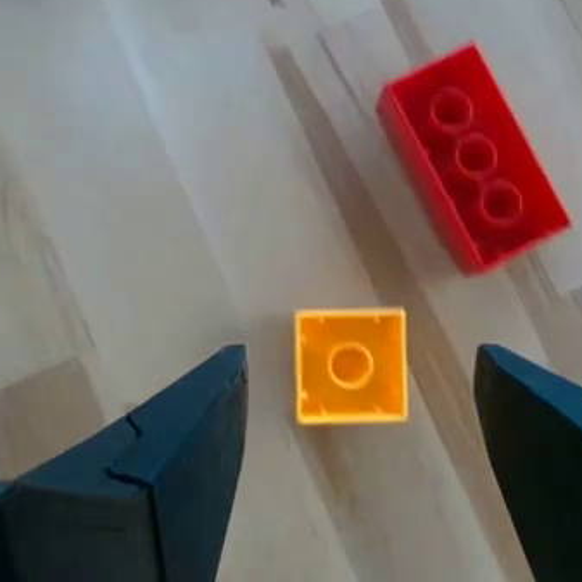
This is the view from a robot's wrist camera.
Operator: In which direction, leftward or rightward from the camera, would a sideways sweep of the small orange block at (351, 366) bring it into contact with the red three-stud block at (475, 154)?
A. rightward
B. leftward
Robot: A
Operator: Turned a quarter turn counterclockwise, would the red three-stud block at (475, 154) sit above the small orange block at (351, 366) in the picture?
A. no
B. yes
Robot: B
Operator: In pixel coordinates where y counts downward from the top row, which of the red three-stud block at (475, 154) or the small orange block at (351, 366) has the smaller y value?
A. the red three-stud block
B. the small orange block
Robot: A
